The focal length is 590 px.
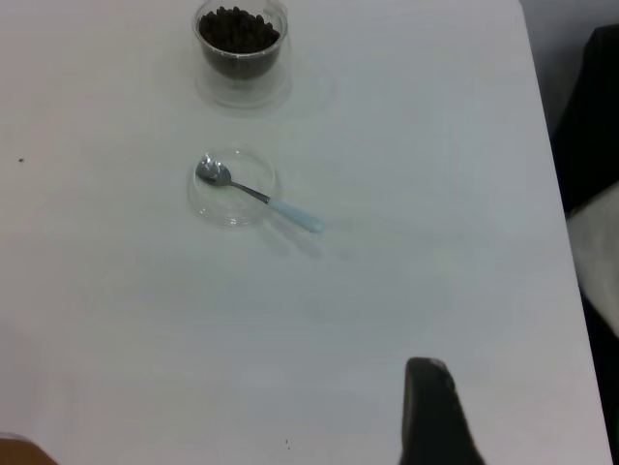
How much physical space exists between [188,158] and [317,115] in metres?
0.138

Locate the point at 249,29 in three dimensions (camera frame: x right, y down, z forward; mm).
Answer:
(-54, -203, 578)

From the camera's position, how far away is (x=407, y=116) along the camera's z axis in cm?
60.6

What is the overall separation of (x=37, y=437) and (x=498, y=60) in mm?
579

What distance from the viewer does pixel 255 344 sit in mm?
471

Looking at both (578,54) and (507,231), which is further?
(578,54)

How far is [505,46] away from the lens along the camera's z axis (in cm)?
67.1

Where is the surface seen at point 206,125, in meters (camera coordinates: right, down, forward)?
(-0.096, -0.110, 0.578)

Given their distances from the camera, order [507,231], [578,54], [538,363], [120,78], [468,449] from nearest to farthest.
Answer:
[468,449] < [538,363] < [507,231] < [120,78] < [578,54]

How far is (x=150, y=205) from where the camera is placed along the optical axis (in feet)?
1.728

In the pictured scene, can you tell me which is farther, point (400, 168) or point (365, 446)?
point (400, 168)

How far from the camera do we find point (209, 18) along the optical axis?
578 millimetres

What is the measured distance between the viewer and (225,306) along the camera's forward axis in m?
0.485

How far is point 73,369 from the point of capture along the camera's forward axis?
1.471 ft

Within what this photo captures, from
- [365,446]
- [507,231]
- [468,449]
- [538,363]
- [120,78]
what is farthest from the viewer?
[120,78]

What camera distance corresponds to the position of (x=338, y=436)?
0.441 m

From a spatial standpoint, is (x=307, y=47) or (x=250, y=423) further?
(x=307, y=47)

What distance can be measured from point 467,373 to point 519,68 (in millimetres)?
363

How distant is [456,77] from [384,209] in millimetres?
195

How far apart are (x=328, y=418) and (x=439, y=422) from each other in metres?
0.366

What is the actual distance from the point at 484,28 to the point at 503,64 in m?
0.058

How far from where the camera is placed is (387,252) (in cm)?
52.4

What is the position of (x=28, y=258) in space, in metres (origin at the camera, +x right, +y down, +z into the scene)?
(-0.228, 0.017, 0.490)
